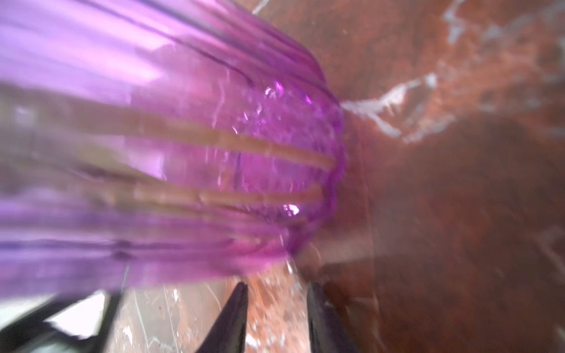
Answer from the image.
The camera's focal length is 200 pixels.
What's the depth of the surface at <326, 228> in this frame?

9.6 cm.

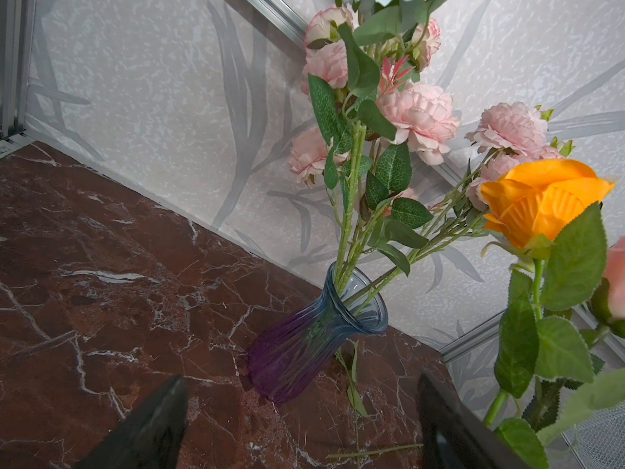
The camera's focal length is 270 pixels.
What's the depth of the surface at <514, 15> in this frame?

43.3 cm.

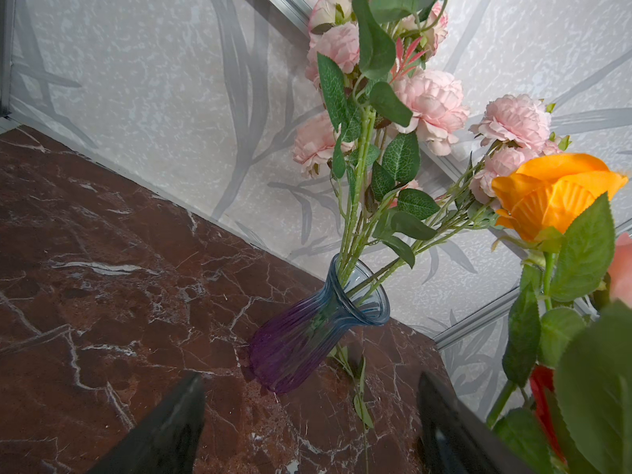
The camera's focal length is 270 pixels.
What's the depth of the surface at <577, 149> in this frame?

55.4 cm.

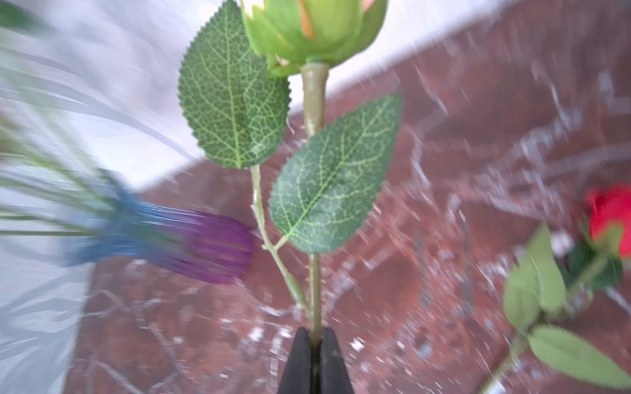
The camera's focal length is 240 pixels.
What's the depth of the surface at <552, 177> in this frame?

27.0 cm.

